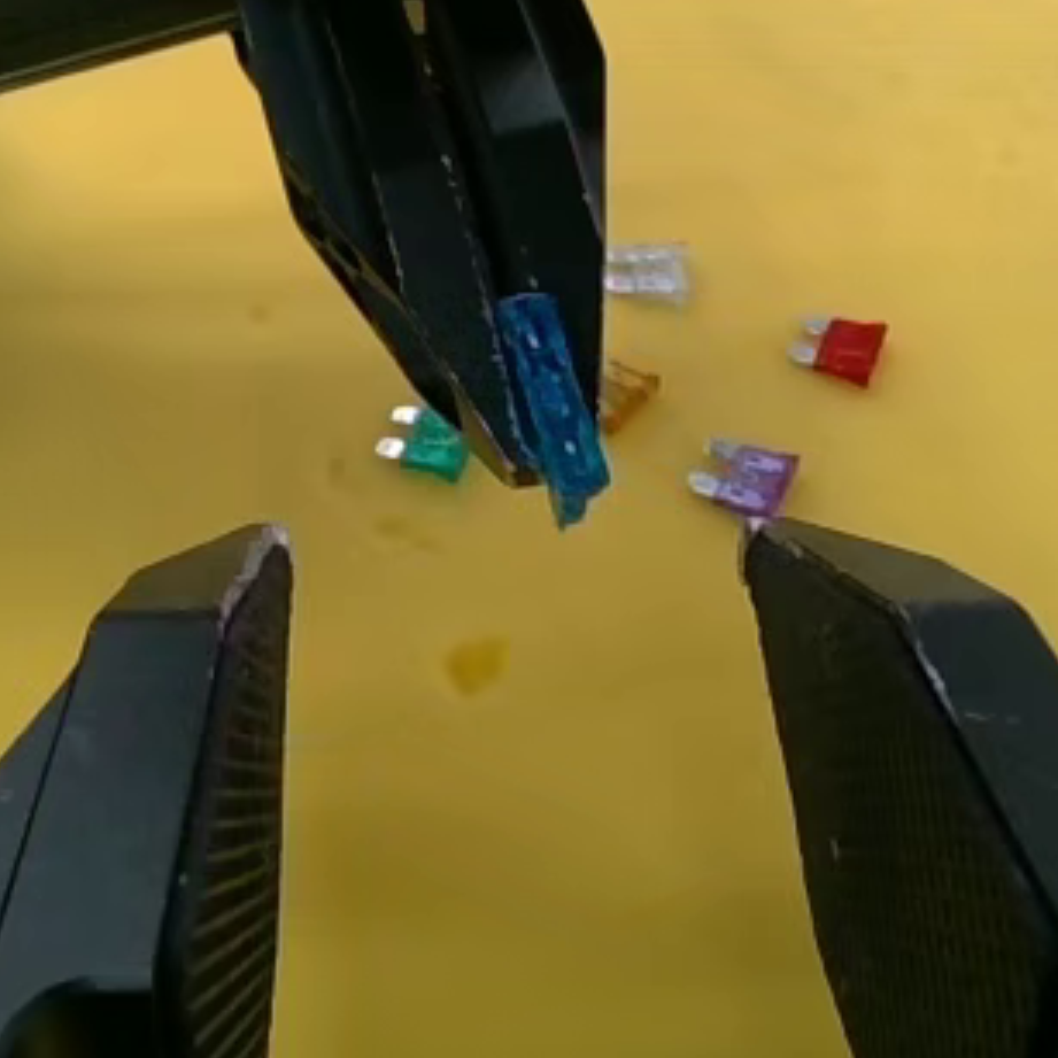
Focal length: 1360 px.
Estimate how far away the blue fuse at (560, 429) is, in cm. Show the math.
Physical size ≈ 2.0 cm
Opposite edges: (517, 298), (585, 504)
Size in pixels = √((585 − 517)² + (504 − 298)²) = 217 px
Distance = focal length × physical size ÷ size in pixels = 1360 × 2.0 ÷ 217 = 12.5 cm
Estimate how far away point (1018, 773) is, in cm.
6.5
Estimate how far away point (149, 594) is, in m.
0.081
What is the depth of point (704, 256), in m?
0.324
